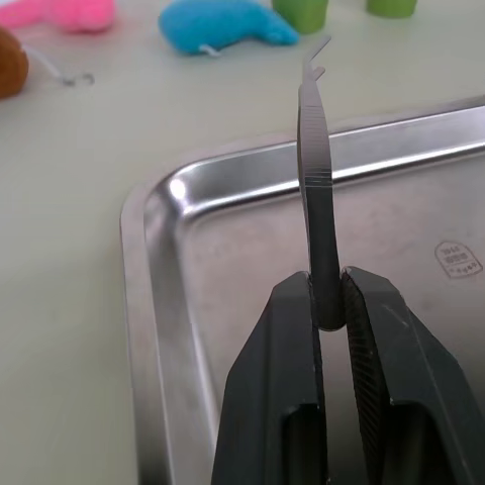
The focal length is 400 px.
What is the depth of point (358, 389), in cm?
7.5
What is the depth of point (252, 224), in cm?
23.9
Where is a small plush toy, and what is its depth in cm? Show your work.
Location: (184, 24)
Endpoints: (160, 27), (291, 27)
Apparent size = 291 - 160 = 131 px
Physical size ≈ 13.7 cm
Distance = focal length * physical size / apparent size = 400 * 13.7 / 131 = 41.8 cm
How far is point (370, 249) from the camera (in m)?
0.225
